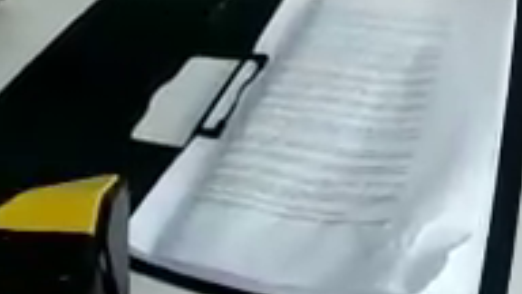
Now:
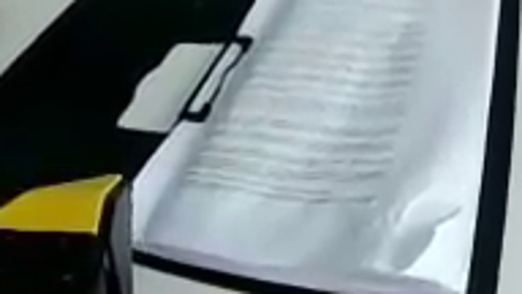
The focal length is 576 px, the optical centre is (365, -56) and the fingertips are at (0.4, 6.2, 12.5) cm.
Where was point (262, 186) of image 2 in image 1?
[276, 205]
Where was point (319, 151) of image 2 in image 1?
[333, 172]
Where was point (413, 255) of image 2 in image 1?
[426, 278]
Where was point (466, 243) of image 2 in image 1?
[476, 267]
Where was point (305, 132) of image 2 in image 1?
[319, 153]
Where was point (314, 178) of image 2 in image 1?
[328, 199]
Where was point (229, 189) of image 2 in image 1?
[243, 207]
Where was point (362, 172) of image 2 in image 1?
[376, 195]
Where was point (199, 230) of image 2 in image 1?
[213, 246]
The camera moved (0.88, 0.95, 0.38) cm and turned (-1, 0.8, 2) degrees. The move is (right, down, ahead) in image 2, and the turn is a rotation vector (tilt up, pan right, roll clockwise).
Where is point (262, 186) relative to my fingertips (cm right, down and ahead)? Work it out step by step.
Match in image 1: (276, 205)
Lens distortion: too large to triangulate
Depth: about 31.1 cm
Right of the camera: about -6.0 cm
Down from the camera: about 14.1 cm
From the fingertips = (right, down, depth) - fingertips = (-6.0, 14.1, 31.1) - (0.4, 6.2, 12.5) = (-6.4, 7.9, 18.6) cm
If I closed now, would that point be between the fingertips? no
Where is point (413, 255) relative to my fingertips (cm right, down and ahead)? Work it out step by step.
Match in image 1: (426, 278)
Lens distortion: too large to triangulate
Depth: about 24.7 cm
Right of the camera: about 2.3 cm
Down from the camera: about 14.9 cm
From the fingertips = (right, down, depth) - fingertips = (2.3, 14.9, 24.7) - (0.4, 6.2, 12.5) = (1.9, 8.7, 12.2) cm
If I closed now, would that point be between the fingertips? no
